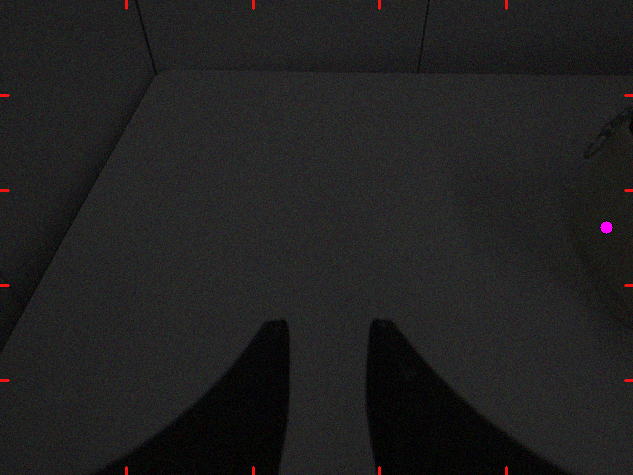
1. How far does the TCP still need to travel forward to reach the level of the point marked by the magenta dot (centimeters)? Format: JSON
{"result_cm": 27.4}
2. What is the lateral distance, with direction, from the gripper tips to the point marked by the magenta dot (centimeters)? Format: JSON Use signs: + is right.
{"right_cm": 23.2}
